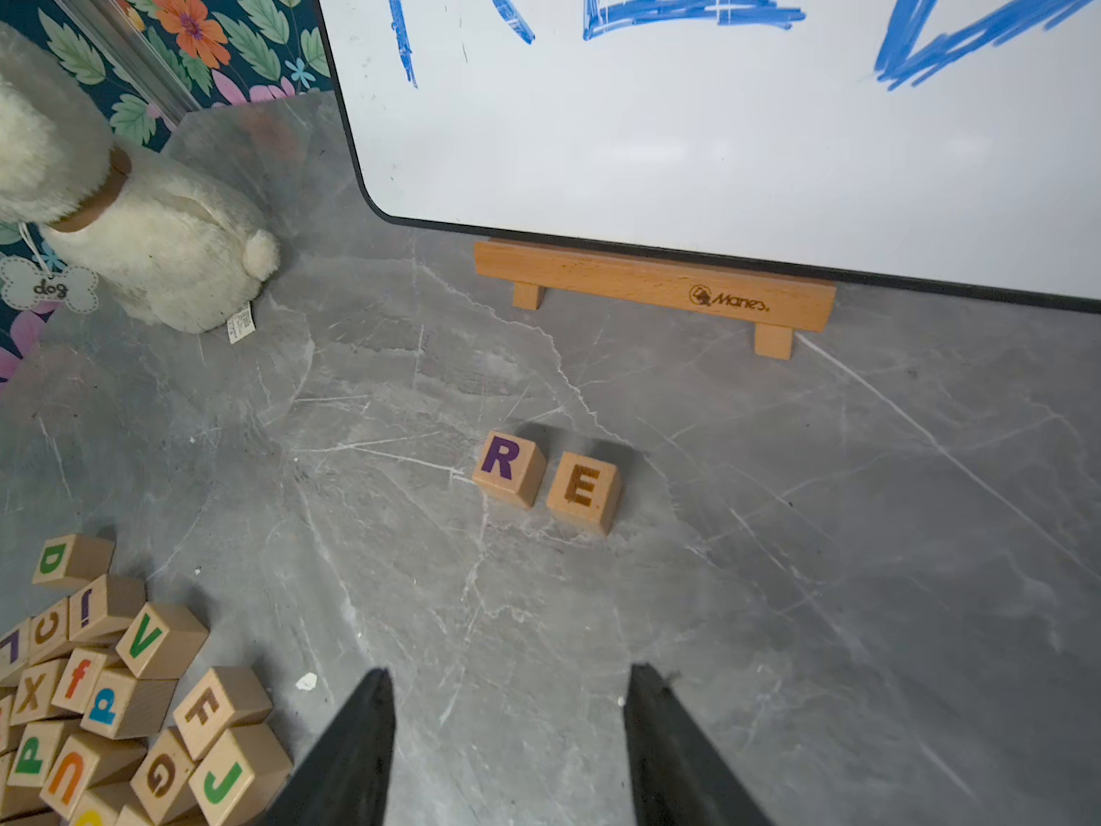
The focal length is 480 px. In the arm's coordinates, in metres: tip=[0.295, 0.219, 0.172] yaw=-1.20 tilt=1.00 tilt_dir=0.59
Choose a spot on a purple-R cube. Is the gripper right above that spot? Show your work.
Purple-R cube: at (506, 467)
Spot straight below the gripper: (604, 701)
Error right in the picture ≈ -0.037 m
Error up in the picture ≈ 0.103 m
Picture right, in the arm's axes = (cos(yaw), sin(yaw)) = (cos(-1.20), sin(-1.20)) = (0.362, -0.932)
Picture up, in the arm's axes = (-sin(yaw), cos(yaw)) = (0.932, 0.362)
Move = error right × picture right + error up × picture up = -0.037 × (0.362, -0.932) + 0.103 × (0.932, 0.362) = (0.083, 0.072) m
New position = tip + move = (0.295, 0.219) + (0.083, 0.072) = (0.378, 0.291) m
Length of the move = √(0.083² + 0.072²) = 0.110 m
Lined up (within 0.02 m)? 0.110 ≥ 0.02, so no
